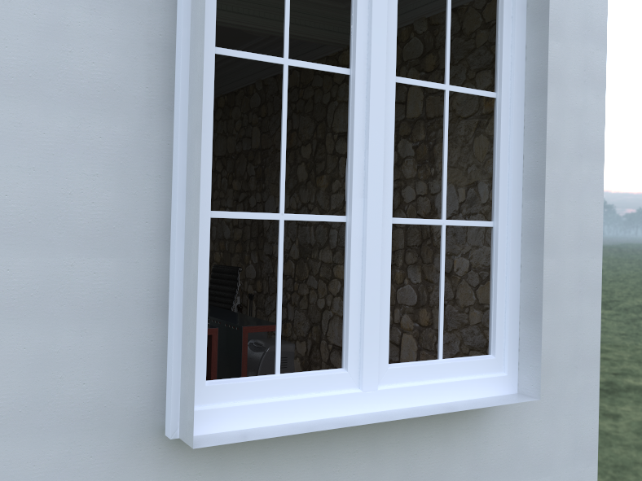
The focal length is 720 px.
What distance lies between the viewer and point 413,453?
298 cm

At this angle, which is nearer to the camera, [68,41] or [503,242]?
[68,41]

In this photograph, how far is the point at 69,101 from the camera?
89.0 inches

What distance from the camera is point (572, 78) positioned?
3410mm

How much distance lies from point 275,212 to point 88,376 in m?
4.37

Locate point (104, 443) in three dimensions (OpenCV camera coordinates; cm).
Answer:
(-69, 65, 235)

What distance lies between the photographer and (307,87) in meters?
6.10

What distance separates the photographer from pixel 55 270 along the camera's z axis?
2.25 m

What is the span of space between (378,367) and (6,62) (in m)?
1.64

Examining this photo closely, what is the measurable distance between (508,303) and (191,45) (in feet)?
5.51

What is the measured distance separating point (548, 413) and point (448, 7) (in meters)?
1.90

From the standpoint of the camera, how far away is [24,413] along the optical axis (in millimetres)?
2220

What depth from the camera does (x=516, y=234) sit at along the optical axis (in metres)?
3.06

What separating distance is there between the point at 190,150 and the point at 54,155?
0.41 metres

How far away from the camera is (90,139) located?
2.30 metres

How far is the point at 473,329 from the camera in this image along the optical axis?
4313mm

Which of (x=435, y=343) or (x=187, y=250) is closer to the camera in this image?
(x=187, y=250)

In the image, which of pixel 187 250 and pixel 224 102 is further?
pixel 224 102

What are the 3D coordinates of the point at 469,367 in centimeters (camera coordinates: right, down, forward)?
(61, 52, 297)

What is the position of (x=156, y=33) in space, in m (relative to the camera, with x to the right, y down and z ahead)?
(-0.55, -0.69, 2.39)

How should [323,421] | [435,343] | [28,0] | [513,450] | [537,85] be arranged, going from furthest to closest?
[435,343], [513,450], [537,85], [323,421], [28,0]

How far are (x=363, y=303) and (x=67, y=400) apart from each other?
107cm

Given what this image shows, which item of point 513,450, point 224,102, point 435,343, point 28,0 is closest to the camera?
point 28,0
